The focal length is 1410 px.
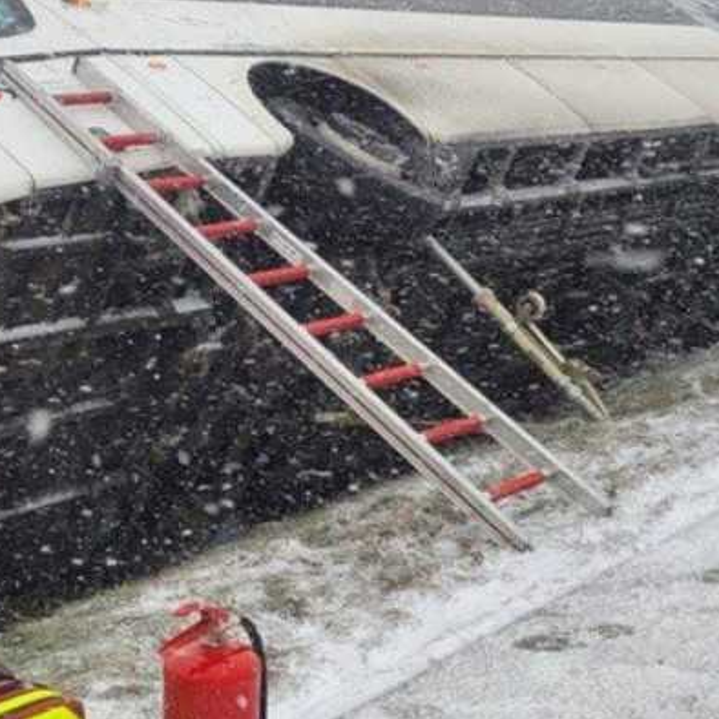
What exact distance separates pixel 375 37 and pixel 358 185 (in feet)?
4.21

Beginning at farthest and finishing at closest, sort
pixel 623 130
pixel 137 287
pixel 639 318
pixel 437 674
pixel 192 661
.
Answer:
pixel 639 318 > pixel 623 130 > pixel 137 287 > pixel 437 674 > pixel 192 661

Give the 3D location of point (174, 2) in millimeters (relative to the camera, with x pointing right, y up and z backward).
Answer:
(-798, 1537, -6035)

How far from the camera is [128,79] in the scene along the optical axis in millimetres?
5166

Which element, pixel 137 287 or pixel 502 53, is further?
pixel 502 53

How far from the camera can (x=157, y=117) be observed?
497 centimetres

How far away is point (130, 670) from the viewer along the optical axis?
13.4 feet

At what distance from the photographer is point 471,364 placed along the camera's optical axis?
677 cm

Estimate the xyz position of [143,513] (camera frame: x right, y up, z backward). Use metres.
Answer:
(-0.84, -0.60, -5.55)

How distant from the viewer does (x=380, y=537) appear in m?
4.97

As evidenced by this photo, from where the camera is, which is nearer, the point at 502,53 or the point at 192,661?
the point at 192,661

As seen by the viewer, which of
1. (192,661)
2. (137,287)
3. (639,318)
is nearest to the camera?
(192,661)

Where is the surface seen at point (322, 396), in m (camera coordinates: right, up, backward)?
(-0.15, -0.15, -5.79)

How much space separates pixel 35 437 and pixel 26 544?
461mm

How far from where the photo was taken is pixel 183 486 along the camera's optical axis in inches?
220

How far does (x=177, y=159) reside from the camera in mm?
4841

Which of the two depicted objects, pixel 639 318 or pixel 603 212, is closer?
pixel 603 212

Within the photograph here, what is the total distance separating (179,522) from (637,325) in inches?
132

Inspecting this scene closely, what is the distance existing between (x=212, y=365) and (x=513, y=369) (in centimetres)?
234

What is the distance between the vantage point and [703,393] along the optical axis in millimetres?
6756

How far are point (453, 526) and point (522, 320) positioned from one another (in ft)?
5.25

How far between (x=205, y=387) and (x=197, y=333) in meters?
0.30

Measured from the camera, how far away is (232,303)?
508 cm
